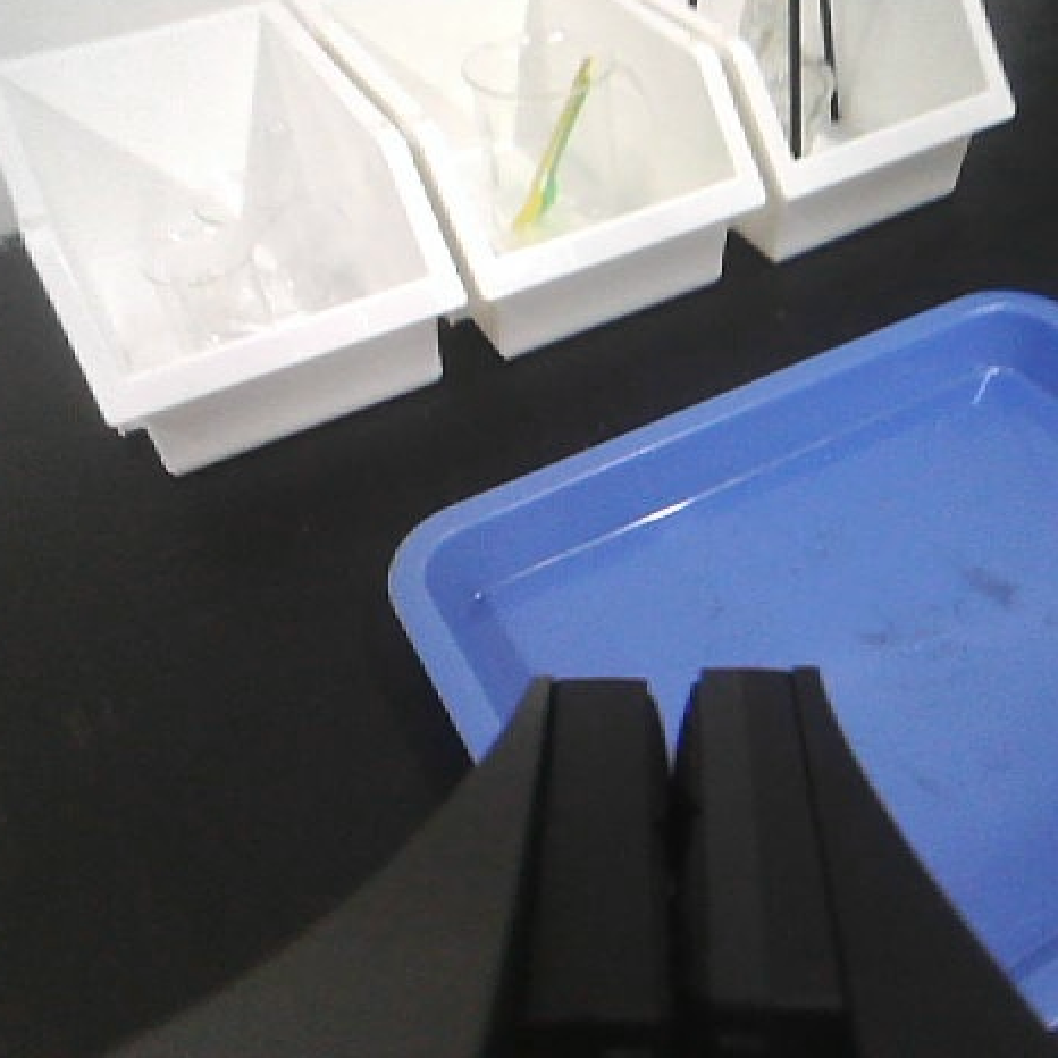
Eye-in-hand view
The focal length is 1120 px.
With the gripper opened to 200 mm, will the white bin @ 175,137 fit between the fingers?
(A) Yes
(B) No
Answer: (A) Yes
